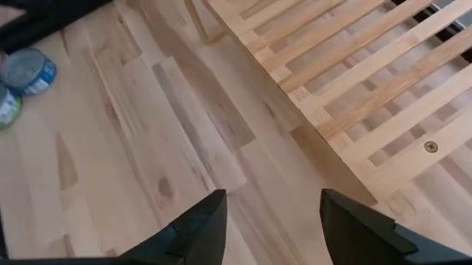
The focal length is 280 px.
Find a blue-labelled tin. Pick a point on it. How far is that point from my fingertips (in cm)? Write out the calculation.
Where the fingertips would meet: at (279, 200), depth: about 10.9 cm
Blue-labelled tin: at (28, 71), depth: about 49.6 cm
Ahead = object depth - fingertip depth = 49.6 - 10.9 = 38.7 cm
Right of the fingertips: about -41.8 cm
Down from the fingertips: about -16.8 cm
Distance = sqrt(ahead^2 + right^2 + down^2) = sqrt(38.7^2 + (-41.8)^2 + (-16.8)^2) = 59.4 cm
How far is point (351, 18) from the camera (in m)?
0.25
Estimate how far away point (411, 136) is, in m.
0.37
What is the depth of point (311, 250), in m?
0.34
